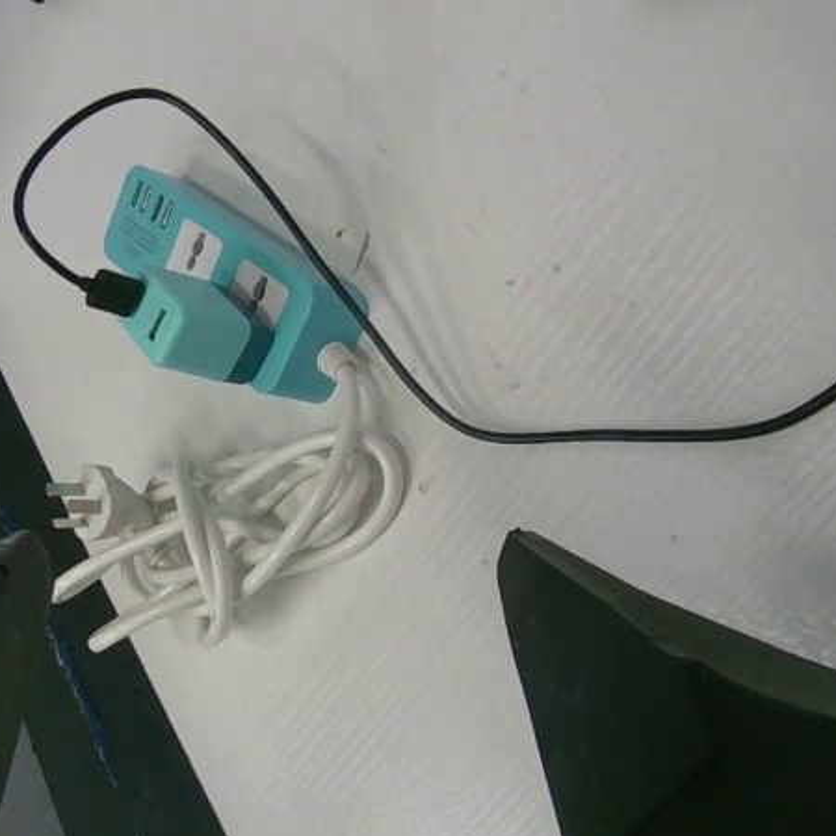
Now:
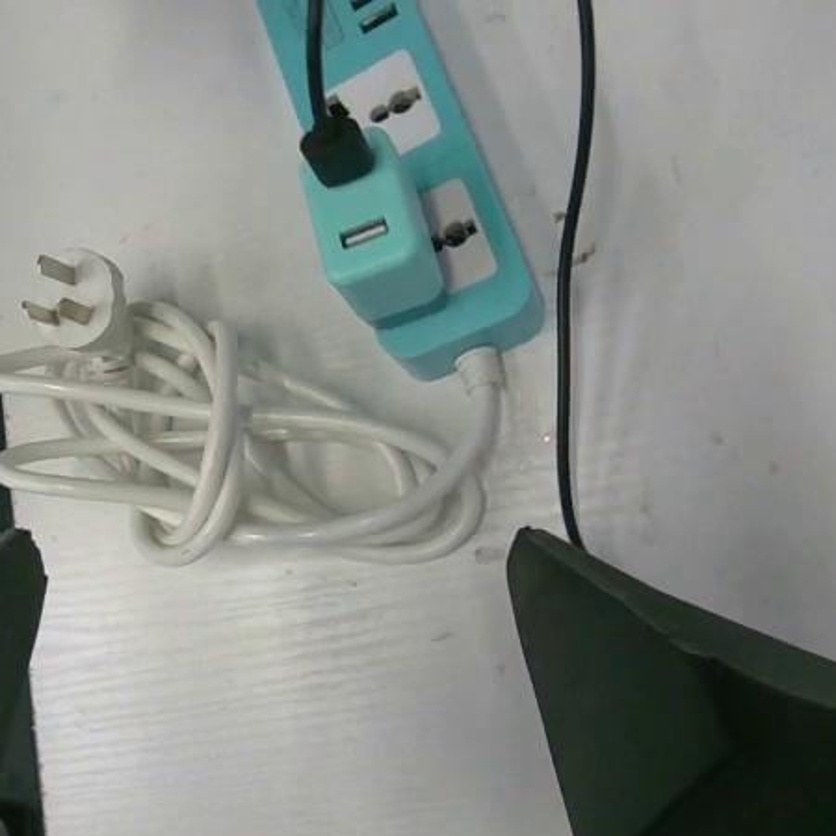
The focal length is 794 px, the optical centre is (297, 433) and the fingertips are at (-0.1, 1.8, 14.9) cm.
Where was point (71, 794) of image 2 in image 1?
out of view
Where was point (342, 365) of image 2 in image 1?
[279, 429]
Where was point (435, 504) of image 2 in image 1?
[355, 469]
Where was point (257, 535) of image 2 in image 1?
[255, 577]
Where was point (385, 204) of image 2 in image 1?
[159, 301]
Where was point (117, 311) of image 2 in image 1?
[120, 492]
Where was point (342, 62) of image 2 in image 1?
[162, 252]
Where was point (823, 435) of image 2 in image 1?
[571, 220]
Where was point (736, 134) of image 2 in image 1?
[402, 100]
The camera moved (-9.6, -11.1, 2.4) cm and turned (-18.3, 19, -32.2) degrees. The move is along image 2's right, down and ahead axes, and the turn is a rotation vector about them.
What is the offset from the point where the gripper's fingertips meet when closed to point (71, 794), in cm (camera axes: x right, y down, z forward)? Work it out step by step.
In image 1: out of view, so can't triangulate
Estimated depth ≈ 29.8 cm
Right of the camera ≈ -8.7 cm
Down from the camera ≈ 13.9 cm
From the fingertips = (right, down, depth) - fingertips = (-8.7, 13.9, 29.8) - (-0.1, 1.8, 14.9) = (-8.6, 12.1, 14.9) cm
If I closed now, would that point be between the fingertips? no
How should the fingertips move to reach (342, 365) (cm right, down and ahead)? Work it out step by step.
In image 1: (279, 429)
Lens distortion: small
With the camera's turn undone = (279, 429) rotated by (18.3, -19, 32.2) degrees = (89, 79)
Disparity in y = 79 - 365 = -286 px
Pixels from centre = 79 - 433 = -354 px
Depth = (focal length · move down - pixels from centre · move ahead) / disparity = (794 · (-11.1) - (-354) · 2.4) / (-286) = (-8813.4 - (-849.6)) / (-286) = -7963.8 / (-286) = 27.8 cm
Right of the camera = (x - centre x) · depth / focal length = (342 - 297) · 27.8 / 794 = 1.6 cm
Down from the camera = (y - centre y) · depth / focal length = (365 - 433) · 27.8 / 794 = -2.4 cm
From the fingertips = (right, down, depth) - fingertips = (1.6, -2.4, 27.8) - (-0.1, 1.8, 14.9) = (1.7, -4.2, 12.9) cm
If I closed now, would that point be between the fingertips? no
